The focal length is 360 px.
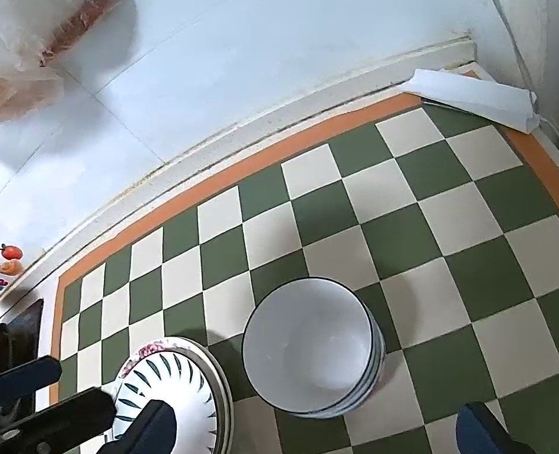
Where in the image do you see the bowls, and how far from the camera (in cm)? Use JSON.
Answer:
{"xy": [311, 346], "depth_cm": 31.7}

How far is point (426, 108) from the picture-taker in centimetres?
48.5

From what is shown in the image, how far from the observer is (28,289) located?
76.6 centimetres

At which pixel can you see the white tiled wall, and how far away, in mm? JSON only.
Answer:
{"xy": [199, 38], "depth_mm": 445}

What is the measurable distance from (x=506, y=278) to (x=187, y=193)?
501 millimetres

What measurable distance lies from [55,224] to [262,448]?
1.991 ft

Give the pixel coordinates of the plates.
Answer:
(183, 413)

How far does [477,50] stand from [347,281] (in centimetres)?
45.0

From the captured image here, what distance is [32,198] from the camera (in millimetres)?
583

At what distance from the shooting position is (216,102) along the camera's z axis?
54.2 centimetres

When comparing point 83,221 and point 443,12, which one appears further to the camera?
point 83,221

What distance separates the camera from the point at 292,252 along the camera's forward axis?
452 mm

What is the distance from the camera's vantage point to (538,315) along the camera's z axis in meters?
0.285

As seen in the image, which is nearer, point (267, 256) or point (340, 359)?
point (340, 359)

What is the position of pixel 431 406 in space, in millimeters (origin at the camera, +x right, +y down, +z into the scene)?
(144, 166, 289)

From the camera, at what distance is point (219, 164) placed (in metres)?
0.615

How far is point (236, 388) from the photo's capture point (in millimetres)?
392

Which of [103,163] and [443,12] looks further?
[103,163]

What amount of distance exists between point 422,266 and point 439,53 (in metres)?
0.367

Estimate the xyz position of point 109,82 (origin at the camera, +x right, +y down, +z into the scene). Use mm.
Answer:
(-249, -222, 463)
